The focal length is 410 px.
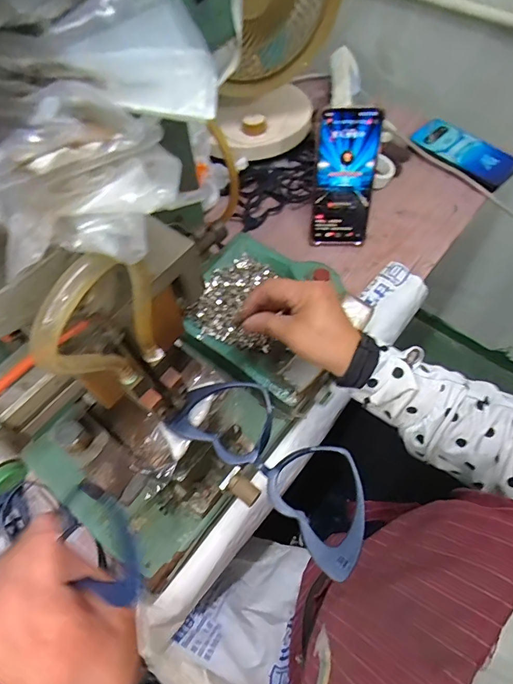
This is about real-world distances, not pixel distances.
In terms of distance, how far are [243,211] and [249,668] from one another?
23.09 inches

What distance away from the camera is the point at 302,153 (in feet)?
2.19

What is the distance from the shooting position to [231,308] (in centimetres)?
46.9

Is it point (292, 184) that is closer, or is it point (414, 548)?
point (414, 548)

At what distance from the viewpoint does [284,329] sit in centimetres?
35.8

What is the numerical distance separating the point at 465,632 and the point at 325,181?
0.49 metres

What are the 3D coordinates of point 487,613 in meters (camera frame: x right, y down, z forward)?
(0.125, 0.147, 0.222)

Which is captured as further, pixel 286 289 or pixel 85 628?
pixel 286 289

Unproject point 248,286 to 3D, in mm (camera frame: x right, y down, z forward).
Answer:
(-10, -66, 494)

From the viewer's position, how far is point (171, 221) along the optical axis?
0.42 metres

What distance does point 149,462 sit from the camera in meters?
0.28

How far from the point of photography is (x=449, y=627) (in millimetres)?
229

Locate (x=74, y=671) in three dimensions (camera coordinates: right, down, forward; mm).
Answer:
(-91, 165, 197)

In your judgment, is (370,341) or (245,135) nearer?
(370,341)

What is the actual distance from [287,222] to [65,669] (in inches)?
21.97

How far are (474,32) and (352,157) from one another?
1.619 feet

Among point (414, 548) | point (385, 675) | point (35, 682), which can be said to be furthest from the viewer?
point (414, 548)

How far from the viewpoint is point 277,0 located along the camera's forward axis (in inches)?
19.90

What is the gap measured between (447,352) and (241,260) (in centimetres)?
114.4

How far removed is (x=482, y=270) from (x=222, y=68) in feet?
3.49

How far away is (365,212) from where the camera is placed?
0.57m

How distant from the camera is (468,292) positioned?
4.042 feet

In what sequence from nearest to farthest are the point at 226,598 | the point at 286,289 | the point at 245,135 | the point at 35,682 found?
the point at 35,682, the point at 286,289, the point at 226,598, the point at 245,135
